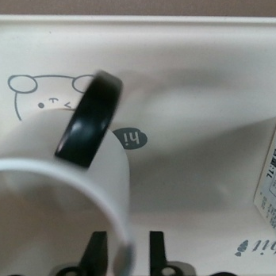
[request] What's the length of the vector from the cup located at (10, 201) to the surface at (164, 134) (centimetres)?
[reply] 11.6
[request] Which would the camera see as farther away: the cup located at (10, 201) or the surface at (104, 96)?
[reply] cup located at (10, 201)
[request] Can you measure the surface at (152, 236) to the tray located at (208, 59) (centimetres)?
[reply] 11.2
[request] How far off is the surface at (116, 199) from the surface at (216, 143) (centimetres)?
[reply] 9.8
